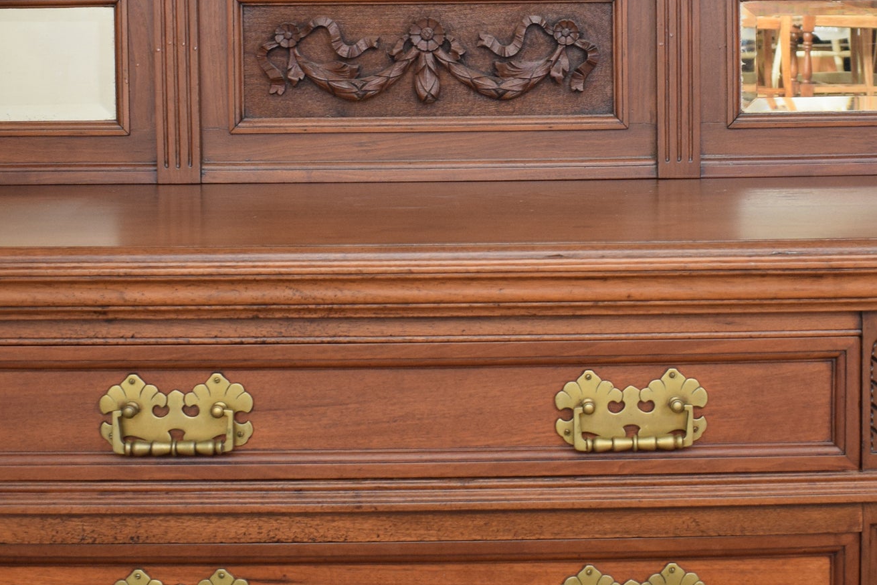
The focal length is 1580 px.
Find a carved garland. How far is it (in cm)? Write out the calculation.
Position in the image: (429, 59)
Opposite edges: (260, 62), (597, 59)
Size in pixels = sqrt((597 - 260)**2 + (62 - 59)**2) = 337 px
Actual size ~ 34.8 cm
Depth = focal length * actual size / size in pixels = 1580 * 34.8 / 337 = 163.2 cm
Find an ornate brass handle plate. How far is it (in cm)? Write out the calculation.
Position in the image: (160, 430)
Opposite edges: (101, 426), (248, 422)
Size in pixels = sqrt((248 - 101)**2 + (426 - 422)**2) = 147 px
Actual size ~ 11.3 cm
Depth = focal length * actual size / size in pixels = 1580 * 11.3 / 147 = 121.5 cm
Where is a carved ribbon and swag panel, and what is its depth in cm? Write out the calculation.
Position in the image: (427, 63)
Opposite edges: (239, 60), (613, 60)
Size in pixels = 613 - 239 = 374 px
Actual size ~ 38.8 cm
Depth = focal length * actual size / size in pixels = 1580 * 38.8 / 374 = 163.9 cm
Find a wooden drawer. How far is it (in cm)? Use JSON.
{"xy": [420, 398], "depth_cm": 121.6}
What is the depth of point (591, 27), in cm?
164.3
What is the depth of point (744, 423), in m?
1.220
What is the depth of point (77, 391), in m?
1.216
